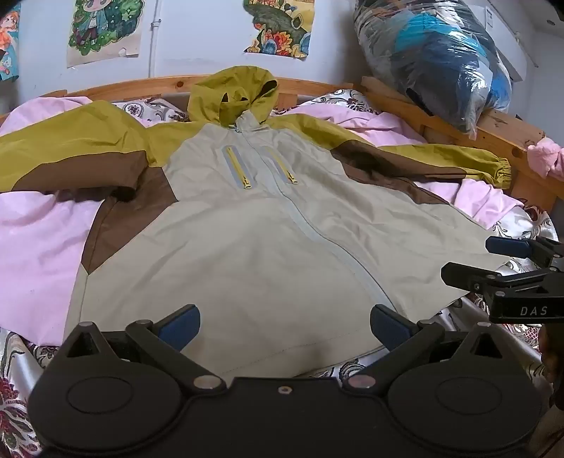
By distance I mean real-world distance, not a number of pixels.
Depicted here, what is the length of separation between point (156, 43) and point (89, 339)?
2.858 feet

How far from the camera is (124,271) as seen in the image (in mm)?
231

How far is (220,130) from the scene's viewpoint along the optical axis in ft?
1.871

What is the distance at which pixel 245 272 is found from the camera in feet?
0.850

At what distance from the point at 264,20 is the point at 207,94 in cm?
37.8

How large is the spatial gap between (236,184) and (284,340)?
0.321m

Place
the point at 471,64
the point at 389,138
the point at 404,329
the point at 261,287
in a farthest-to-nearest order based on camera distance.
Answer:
the point at 389,138 → the point at 471,64 → the point at 261,287 → the point at 404,329

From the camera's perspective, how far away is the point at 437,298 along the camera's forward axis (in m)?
0.251

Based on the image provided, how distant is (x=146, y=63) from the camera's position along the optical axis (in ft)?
1.919

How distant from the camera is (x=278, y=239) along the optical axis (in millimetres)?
320

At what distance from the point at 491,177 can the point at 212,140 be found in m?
0.626

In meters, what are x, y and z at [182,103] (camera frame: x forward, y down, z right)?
(0.672, -0.420, -0.314)

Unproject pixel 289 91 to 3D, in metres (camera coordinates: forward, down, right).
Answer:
(0.764, -0.495, 0.012)

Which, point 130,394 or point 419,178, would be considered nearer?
point 130,394

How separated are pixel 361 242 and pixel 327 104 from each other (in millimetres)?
534

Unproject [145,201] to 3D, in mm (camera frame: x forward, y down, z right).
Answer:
(368, -64, -220)

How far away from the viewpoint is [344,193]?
438mm

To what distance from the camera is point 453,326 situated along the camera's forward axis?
8.55 inches

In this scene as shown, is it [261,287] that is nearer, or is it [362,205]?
[261,287]

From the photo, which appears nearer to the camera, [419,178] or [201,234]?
[201,234]

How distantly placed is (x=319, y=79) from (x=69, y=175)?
88.1cm

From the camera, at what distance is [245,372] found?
0.560 ft

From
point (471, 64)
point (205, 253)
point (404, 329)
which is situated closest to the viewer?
point (404, 329)
